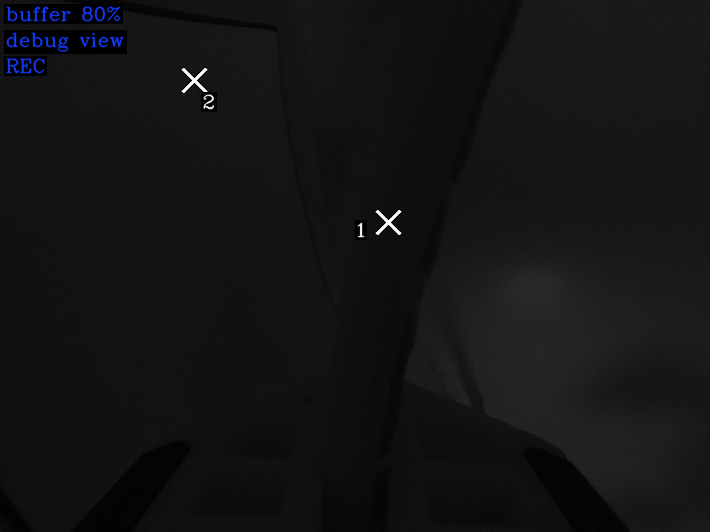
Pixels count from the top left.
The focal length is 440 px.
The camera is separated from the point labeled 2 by 21 centimeters.
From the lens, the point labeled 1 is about 5 centimeters away.
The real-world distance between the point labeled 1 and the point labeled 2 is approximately 20 centimeters.
